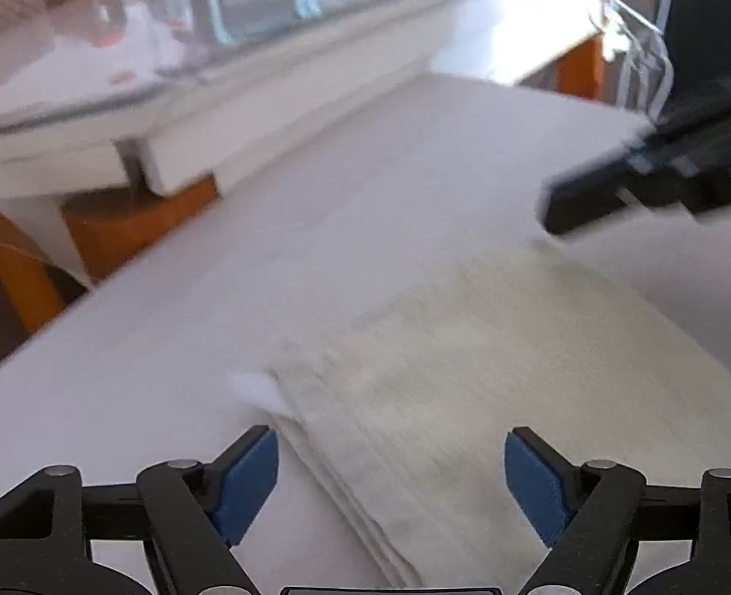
How far is the spot at pixel (112,183) from the spot at pixel (3,129)? (in centimeters) A rough figure will do. 8 cm
How far away does the spot at pixel (112,183) sit from the point where this was shot? (in centimeters) A rough figure will do. 29 cm
Depth estimate for the spot at pixel (3,129), please. (in centimeters) A rough figure will do. 27 cm
How far back from the lens is the spot at pixel (114,213)? (in centimeters) A rough figure will do. 31 cm
Could you estimate how far the spot at pixel (586,20) is from the camera? (in centimeters) A rough figure will do. 78 cm
For this image, is the spot at pixel (253,404) less than 47 cm away from the camera? True or false? true
depth of the spot at pixel (300,491)
(in centimeters) A rough figure will do. 19 cm
